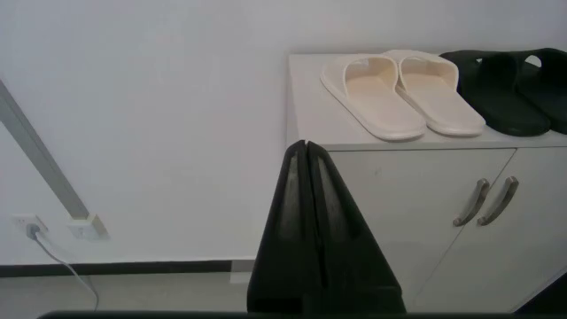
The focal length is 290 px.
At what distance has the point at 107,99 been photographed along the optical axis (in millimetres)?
503

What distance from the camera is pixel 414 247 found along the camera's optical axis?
401mm

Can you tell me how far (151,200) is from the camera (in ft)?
2.175

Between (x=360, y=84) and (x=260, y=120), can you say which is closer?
(x=360, y=84)

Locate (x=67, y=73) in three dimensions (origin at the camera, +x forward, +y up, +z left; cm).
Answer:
(47.2, 14.8, 34.4)

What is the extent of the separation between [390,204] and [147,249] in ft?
2.245

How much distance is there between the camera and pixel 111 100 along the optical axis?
0.505 meters

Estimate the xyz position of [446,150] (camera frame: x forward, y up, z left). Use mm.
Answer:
(288, 14, -166)

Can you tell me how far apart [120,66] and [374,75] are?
0.392 m

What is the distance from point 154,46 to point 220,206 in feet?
1.210

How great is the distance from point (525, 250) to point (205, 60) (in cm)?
56.9

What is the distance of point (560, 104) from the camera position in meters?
0.316

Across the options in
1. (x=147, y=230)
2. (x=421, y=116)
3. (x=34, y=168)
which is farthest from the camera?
(x=147, y=230)

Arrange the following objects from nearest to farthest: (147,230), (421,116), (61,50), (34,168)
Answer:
(421,116)
(61,50)
(34,168)
(147,230)

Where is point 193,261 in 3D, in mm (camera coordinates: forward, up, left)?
(823, -277, 243)

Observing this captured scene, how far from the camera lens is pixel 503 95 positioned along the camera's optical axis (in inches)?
13.02

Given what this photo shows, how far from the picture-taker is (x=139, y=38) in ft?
1.457

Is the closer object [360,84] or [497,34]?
[360,84]

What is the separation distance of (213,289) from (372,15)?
769 millimetres

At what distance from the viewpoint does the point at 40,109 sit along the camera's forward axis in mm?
509

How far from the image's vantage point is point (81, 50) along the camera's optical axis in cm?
45.1

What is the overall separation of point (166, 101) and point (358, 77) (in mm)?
336

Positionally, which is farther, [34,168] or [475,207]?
[34,168]
